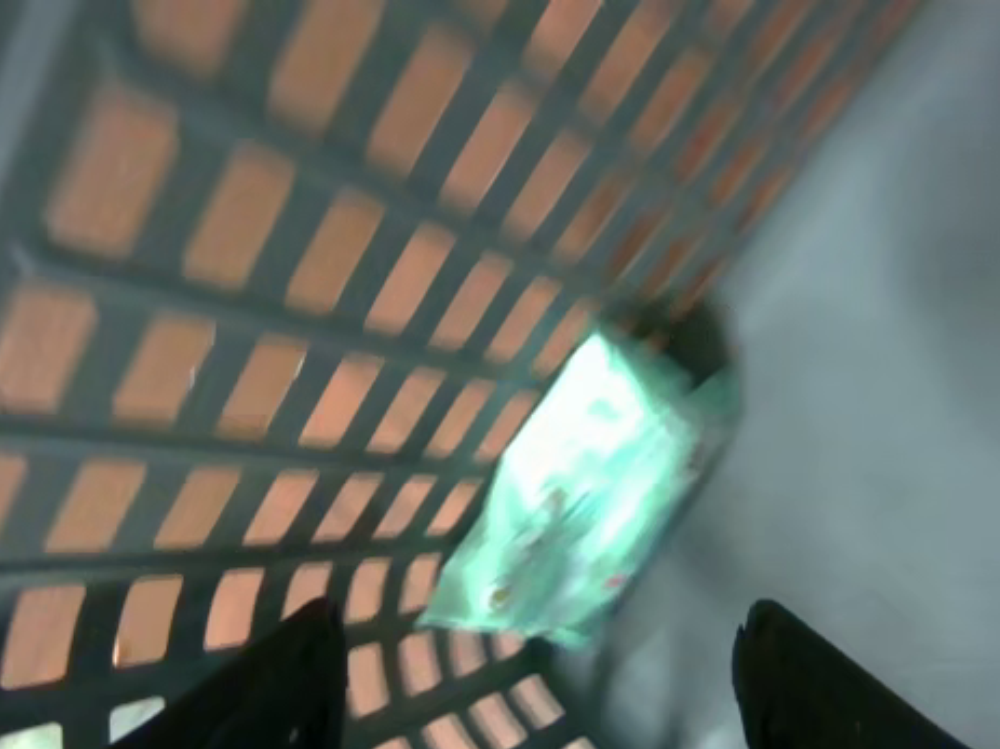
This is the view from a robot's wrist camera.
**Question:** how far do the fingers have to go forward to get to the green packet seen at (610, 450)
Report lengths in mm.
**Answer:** 127

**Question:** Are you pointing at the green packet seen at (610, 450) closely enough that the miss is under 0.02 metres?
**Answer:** No.

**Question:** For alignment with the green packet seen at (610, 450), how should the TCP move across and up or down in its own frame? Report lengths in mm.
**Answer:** 25 right, then 46 down

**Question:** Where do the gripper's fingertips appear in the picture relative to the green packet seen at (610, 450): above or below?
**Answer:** Below.

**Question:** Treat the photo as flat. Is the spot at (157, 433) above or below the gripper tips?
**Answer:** Above.

